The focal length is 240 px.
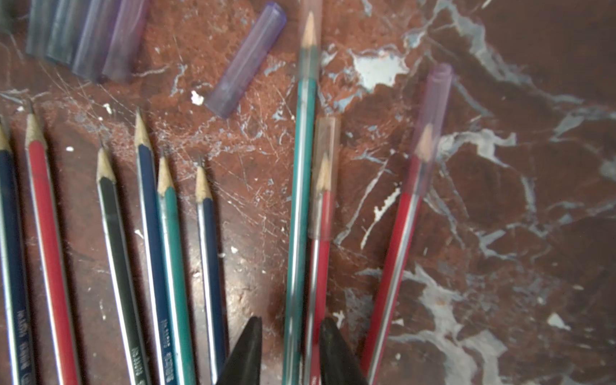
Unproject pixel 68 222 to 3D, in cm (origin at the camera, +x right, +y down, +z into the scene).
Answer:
(-11.2, 1.3, 10.6)

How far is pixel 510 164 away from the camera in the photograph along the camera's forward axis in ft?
0.342

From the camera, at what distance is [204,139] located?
0.104 meters

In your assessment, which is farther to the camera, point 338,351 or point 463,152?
point 463,152

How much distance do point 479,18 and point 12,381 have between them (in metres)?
0.250

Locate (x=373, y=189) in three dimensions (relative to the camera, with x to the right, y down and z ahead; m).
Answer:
(0.027, -0.001, 0.105)

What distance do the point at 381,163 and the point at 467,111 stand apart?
3.9 cm

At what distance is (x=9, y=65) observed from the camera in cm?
10.3

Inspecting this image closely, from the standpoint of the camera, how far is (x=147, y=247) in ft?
0.329

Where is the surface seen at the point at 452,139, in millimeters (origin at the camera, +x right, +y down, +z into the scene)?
(58, -20, 104)

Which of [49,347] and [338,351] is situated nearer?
[338,351]

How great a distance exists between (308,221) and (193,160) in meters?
0.057

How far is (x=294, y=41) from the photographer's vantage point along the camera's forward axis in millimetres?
102

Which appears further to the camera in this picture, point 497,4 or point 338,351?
point 497,4

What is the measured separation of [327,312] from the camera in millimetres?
107

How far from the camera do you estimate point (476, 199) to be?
4.12 inches

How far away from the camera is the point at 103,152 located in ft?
0.332

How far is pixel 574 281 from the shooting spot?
0.106 meters

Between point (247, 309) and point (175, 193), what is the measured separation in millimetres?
58

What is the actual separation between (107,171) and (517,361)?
18.8cm

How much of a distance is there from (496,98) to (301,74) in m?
0.078
